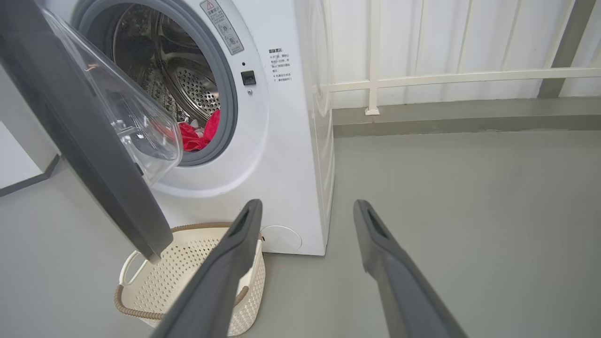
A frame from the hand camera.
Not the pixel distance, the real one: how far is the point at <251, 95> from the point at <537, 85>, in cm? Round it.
166
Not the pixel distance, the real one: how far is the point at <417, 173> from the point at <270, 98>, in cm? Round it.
74
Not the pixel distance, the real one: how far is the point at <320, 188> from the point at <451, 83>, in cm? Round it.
112
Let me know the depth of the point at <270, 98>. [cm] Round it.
39
